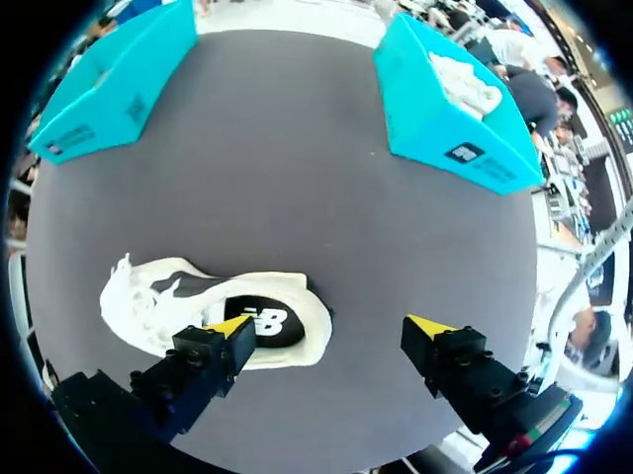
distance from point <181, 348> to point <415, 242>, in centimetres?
30.6
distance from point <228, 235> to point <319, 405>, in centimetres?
27.0
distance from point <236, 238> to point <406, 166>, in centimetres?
27.3
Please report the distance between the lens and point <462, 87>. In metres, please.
0.277
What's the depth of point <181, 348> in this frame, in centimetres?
6.3
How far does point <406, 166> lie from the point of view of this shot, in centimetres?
30.5
